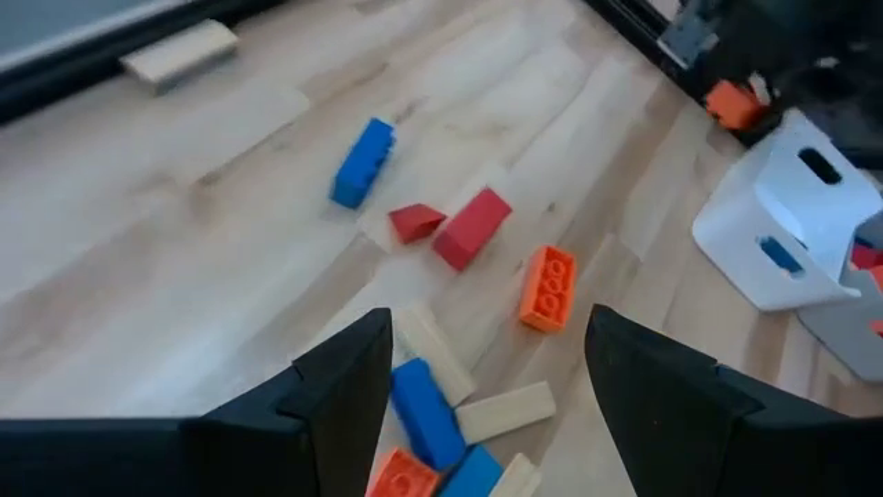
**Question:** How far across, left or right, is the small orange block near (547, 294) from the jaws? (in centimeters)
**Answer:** 6.9 to the right

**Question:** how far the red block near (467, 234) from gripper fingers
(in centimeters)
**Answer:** 22.8

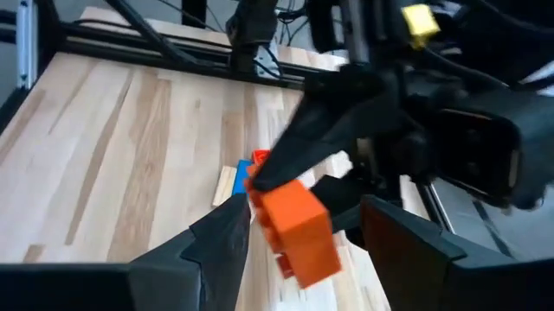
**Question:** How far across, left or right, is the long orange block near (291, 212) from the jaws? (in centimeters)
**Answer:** 0.7 to the left

